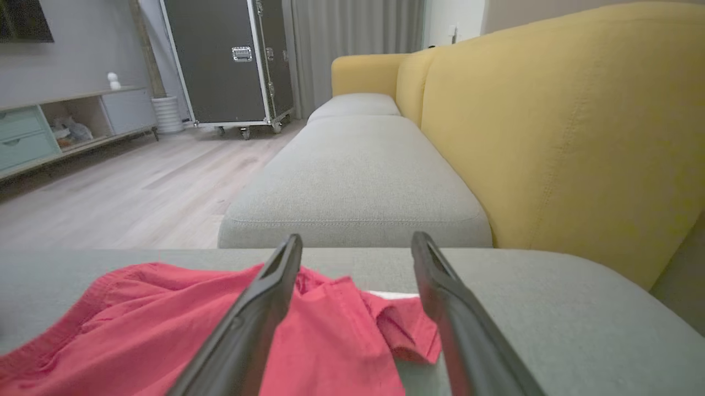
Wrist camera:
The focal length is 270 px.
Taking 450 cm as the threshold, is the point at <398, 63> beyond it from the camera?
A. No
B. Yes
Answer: A
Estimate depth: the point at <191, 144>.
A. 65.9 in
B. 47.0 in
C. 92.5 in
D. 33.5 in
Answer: C
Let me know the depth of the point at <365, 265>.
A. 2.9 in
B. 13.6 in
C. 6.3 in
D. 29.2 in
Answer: B
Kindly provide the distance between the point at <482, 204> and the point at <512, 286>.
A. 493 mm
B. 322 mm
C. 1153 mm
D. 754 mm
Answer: B
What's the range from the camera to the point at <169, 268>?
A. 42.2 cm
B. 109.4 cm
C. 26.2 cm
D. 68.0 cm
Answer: C
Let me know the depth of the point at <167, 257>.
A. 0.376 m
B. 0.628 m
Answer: A
